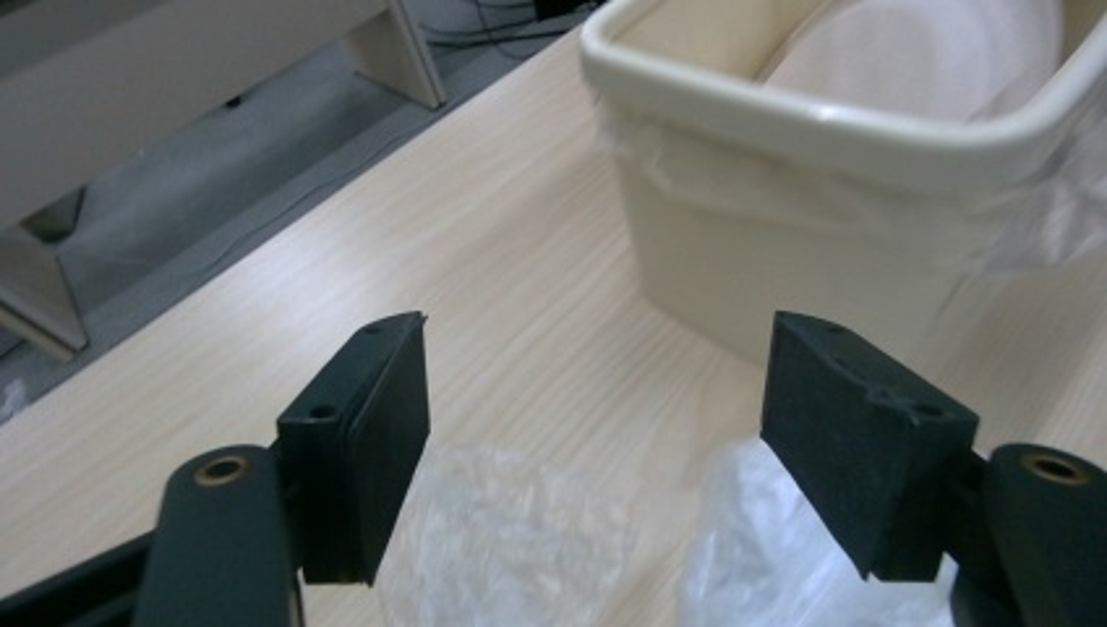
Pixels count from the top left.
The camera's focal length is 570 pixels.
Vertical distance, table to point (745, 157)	129 mm
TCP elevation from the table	160 mm
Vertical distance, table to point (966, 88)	122 mm
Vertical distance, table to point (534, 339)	0 mm
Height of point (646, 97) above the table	142 mm
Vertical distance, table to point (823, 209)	118 mm
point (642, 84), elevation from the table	146 mm
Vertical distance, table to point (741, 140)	136 mm
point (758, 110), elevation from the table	148 mm
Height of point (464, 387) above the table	0 mm
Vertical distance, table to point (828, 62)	113 mm
